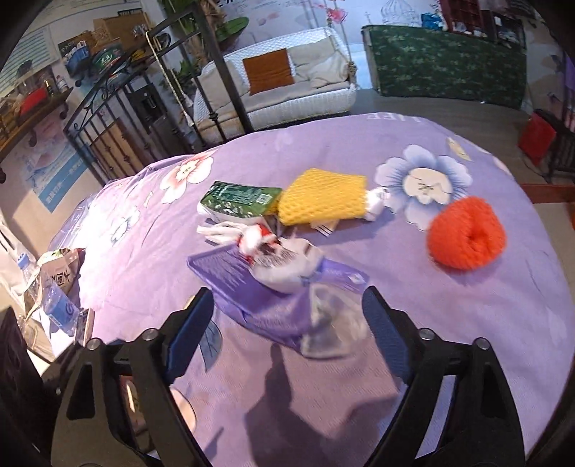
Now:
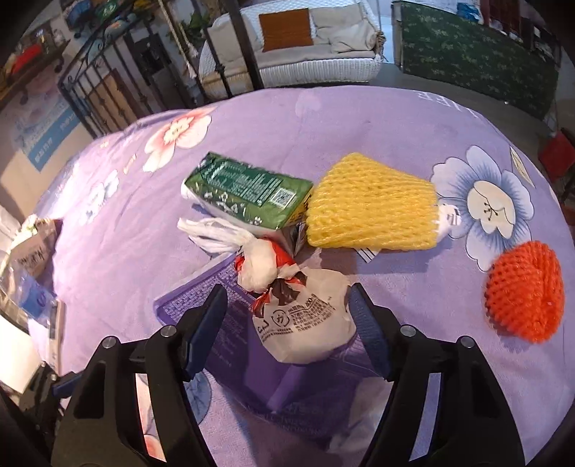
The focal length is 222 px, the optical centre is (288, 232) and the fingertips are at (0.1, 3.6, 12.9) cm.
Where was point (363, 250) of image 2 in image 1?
[325, 230]
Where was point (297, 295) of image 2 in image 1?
[275, 250]
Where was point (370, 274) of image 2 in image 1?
[331, 243]
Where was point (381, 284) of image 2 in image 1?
[340, 249]
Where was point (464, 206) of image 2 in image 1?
[400, 189]
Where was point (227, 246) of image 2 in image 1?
[231, 236]
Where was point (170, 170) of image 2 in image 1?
[184, 199]
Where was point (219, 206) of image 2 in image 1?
[225, 212]
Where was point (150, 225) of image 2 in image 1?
[172, 239]
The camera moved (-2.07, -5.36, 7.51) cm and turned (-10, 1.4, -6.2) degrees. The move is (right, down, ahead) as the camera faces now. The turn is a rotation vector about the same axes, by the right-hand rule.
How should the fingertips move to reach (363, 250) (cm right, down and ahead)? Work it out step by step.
In image 1: (325, 230)
Lens distortion: small
Corrected for the turn = (325, 230) rotated by (10, -1.4, 6.2) degrees = (322, 195)
Disparity in y = 195 - 250 = -55 px
Pixels from centre = 195 - 232 = -37 px
Depth = (focal length * move down - pixels from centre * move ahead) / disparity = (222 * (-5.36) - (-37) * 7.51) / (-55) = (-1189.92 - (-277.87)) / (-55) = -912.05 / (-55) = 16.6 cm
Right of the camera: about 5.8 cm
Down from the camera: about 1.4 cm
Offset = (right, down, depth) - fingertips = (5.8, 1.4, 16.6) - (0.1, 3.6, 12.9) = (5.7, -2.2, 3.7) cm
Between the fingers? no
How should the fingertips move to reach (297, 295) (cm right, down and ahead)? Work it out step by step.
In image 1: (275, 250)
Lens distortion: small
Corrected for the turn = (275, 250) rotated by (10, -1.4, 6.2) degrees = (270, 209)
Disparity in y = 209 - 295 = -86 px
Pixels from centre = 209 - 232 = -23 px
Depth = (focal length * move down - pixels from centre * move ahead) / disparity = (222 * (-5.36) - (-23) * 7.51) / (-86) = (-1189.92 - (-172.73)) / (-86) = -1017.19 / (-86) = 11.8 cm
Right of the camera = (x - centre x) * depth / focal length = (297 - 288) * 11.8 / 222 = 0.5 cm
Down from the camera = (y - centre y) * depth / focal length = (295 - 232) * 11.8 / 222 = 3.3 cm
Offset = (right, down, depth) - fingertips = (0.5, 3.3, 11.8) - (0.1, 3.6, 12.9) = (0.4, -0.3, -1.1) cm
Between the fingers? yes
